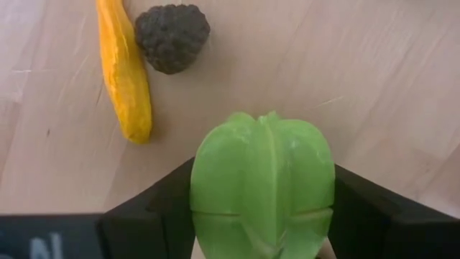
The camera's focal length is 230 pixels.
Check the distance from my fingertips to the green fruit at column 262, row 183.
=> ~37 mm
